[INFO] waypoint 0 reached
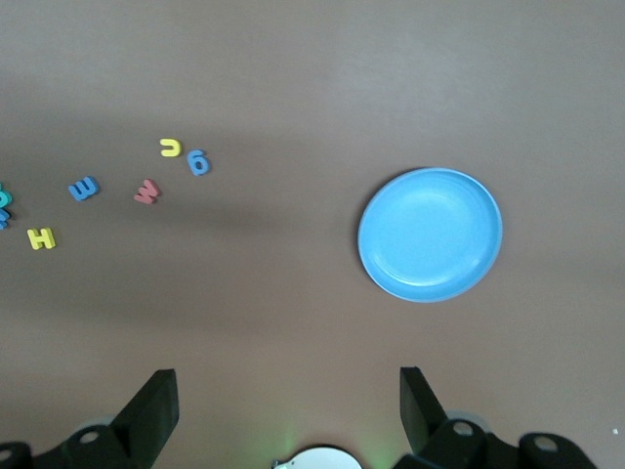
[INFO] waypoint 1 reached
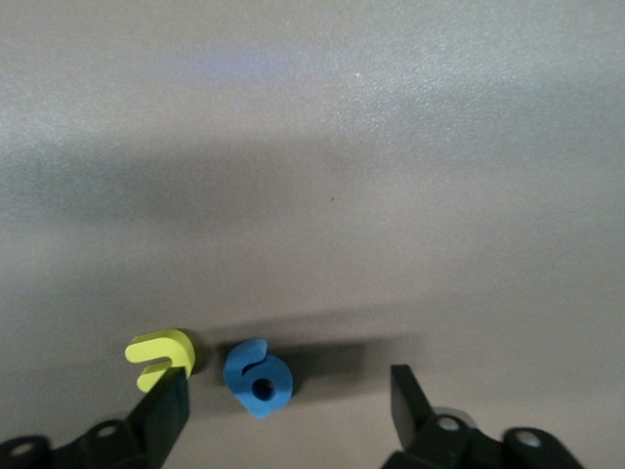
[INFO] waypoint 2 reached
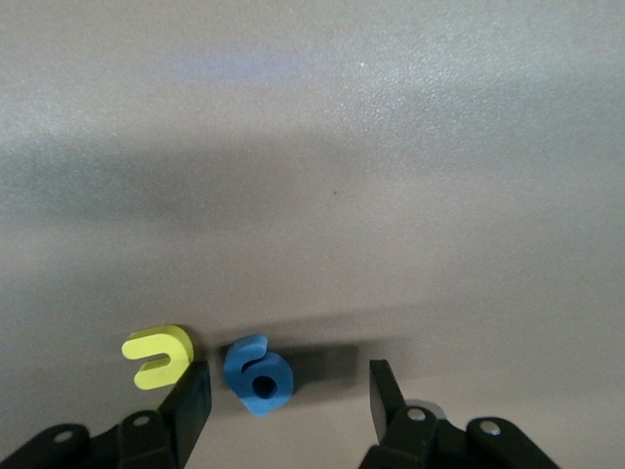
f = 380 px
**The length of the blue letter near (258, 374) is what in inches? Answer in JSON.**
{"value_in": 1.3}

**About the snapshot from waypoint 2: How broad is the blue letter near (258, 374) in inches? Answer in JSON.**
{"value_in": 1.0}

